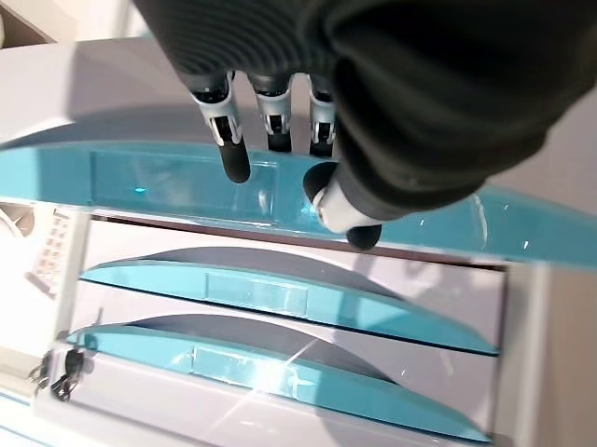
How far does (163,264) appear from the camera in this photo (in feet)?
0.933

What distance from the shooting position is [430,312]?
221 millimetres

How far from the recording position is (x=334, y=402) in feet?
0.756

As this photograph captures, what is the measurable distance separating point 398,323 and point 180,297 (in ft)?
0.658

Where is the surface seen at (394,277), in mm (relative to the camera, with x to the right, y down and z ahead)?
(82, 24, 231)

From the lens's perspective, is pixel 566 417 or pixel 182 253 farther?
pixel 182 253

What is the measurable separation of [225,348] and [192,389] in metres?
0.052

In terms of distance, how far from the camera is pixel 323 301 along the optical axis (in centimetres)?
24.0

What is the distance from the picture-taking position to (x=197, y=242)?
0.921ft

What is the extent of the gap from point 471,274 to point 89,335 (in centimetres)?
36.7

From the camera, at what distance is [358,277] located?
0.239 metres

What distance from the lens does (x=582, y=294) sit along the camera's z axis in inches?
8.17

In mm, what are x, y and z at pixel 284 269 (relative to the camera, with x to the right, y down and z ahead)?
(-7, 20, 255)

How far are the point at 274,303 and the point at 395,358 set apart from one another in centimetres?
10.7

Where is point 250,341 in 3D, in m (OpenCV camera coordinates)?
(-0.038, 0.084, 0.253)

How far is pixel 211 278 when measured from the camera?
271mm

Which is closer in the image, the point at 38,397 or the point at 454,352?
the point at 454,352

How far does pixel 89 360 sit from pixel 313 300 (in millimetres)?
245

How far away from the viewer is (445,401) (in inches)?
8.48

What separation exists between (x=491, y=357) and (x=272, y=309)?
0.171m
